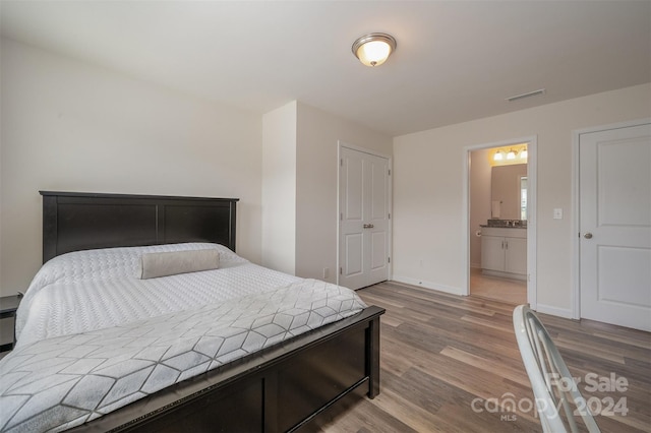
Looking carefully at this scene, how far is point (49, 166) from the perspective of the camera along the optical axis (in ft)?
7.10

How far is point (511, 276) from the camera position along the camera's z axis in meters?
4.67

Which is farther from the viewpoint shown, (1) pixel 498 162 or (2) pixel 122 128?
(1) pixel 498 162

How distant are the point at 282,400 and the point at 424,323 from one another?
1.96 meters

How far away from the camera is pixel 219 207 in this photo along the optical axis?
3.02m

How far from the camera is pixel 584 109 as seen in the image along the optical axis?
113 inches

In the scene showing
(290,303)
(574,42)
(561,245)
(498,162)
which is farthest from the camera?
(498,162)

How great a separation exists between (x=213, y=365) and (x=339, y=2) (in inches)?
78.9

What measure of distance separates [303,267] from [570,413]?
2.60 meters

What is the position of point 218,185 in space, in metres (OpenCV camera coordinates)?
(-1.23, -0.36, 3.12)

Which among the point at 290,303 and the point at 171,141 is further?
the point at 171,141

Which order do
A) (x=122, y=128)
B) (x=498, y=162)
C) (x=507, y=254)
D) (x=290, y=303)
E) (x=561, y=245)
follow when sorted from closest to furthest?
1. (x=290, y=303)
2. (x=122, y=128)
3. (x=561, y=245)
4. (x=507, y=254)
5. (x=498, y=162)

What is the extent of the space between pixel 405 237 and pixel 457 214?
869mm

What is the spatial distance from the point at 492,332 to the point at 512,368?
0.62m

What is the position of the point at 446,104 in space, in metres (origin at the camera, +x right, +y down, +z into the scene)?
(1.37, -1.28, 3.09)

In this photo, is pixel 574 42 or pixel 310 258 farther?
pixel 310 258

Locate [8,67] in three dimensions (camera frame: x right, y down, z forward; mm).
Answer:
(-2341, -1101, 2010)

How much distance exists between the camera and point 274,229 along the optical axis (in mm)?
3352

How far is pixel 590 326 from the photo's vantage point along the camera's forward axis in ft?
8.85

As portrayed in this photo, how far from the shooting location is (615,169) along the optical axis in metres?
2.71

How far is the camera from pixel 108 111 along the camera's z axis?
7.95 feet

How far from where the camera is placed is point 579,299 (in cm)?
288

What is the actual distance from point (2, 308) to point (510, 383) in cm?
335
